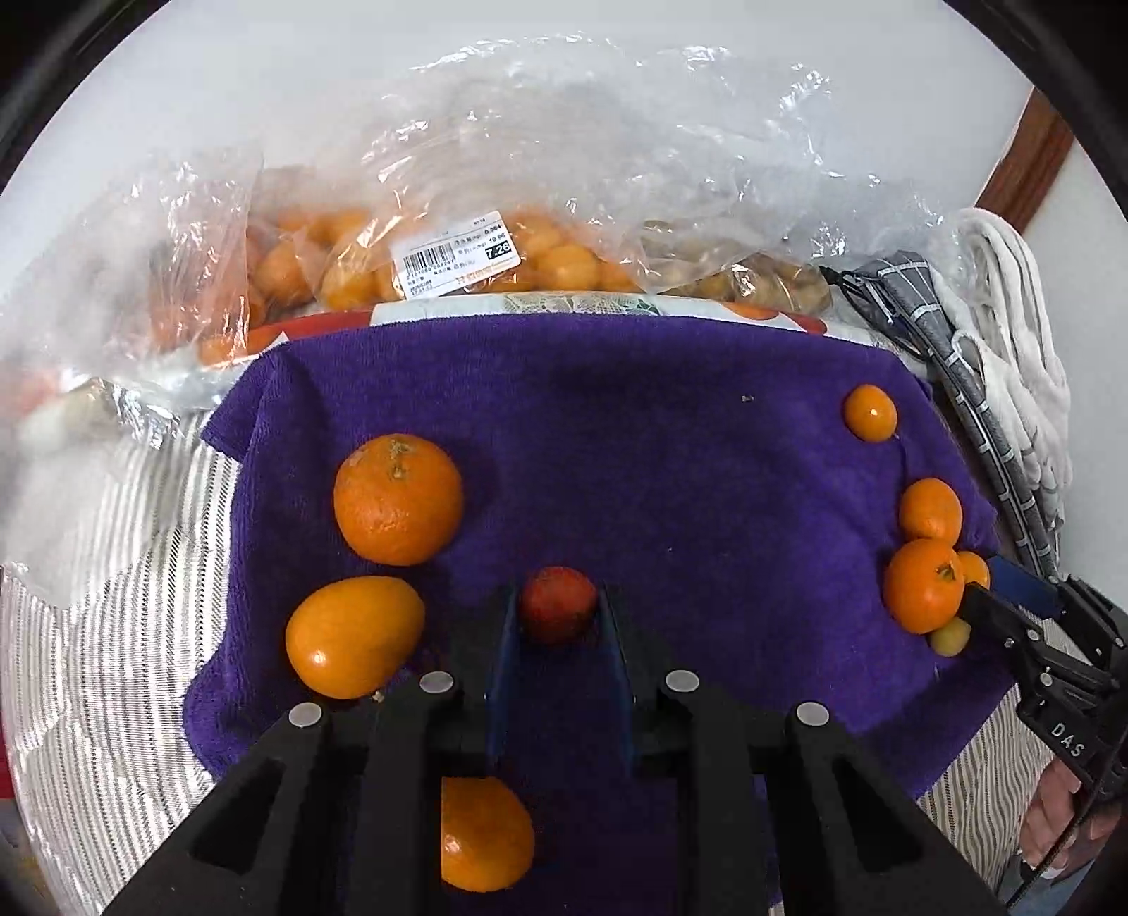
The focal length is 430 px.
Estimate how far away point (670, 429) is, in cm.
17.5
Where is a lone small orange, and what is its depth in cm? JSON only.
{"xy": [871, 413], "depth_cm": 18.4}
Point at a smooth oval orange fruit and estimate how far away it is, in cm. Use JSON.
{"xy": [354, 636], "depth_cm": 9.5}
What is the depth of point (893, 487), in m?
0.184
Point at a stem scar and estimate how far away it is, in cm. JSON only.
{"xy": [398, 449], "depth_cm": 12.0}
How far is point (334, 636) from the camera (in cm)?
9.3
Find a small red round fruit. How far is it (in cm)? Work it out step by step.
Location: (558, 604)
Edge pixels: (550, 644), (564, 567)
Size in pixels = √((564 - 550)² + (644 - 567)²) = 78 px
Real size ≈ 2.2 cm
Distance from the camera = focal length · real size / size in pixels = 430 · 2.2 / 78 = 12.1 cm
